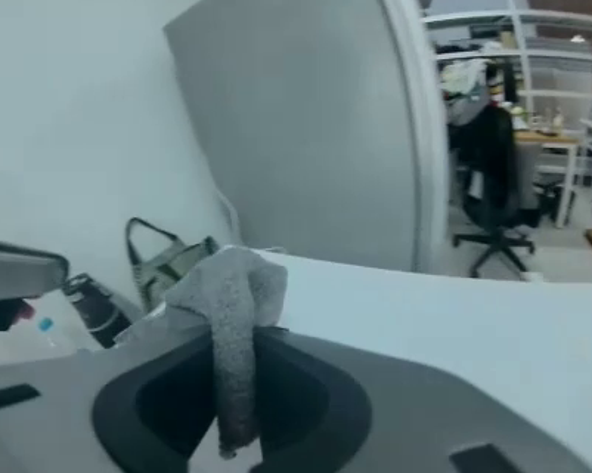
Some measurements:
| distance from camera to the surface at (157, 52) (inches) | 17.6 |
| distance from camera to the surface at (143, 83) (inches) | 17.1 |
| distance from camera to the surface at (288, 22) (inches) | 13.1 |
